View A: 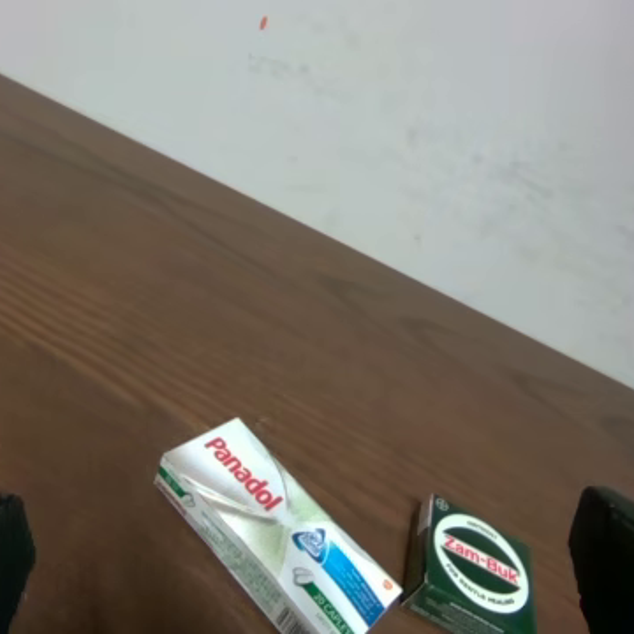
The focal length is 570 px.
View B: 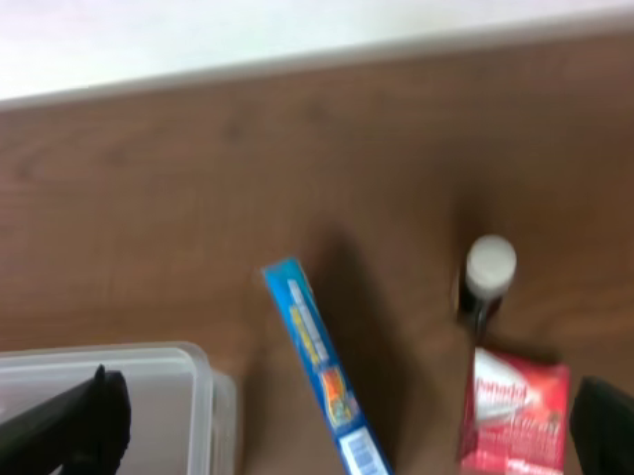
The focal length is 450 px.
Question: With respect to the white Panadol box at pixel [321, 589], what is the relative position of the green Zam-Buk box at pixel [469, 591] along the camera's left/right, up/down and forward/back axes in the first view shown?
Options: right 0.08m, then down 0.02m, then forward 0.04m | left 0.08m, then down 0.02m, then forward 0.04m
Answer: right 0.08m, then down 0.02m, then forward 0.04m

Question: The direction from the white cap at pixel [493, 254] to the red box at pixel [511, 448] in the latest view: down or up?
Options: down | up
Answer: down

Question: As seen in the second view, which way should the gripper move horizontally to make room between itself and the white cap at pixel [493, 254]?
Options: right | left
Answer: left

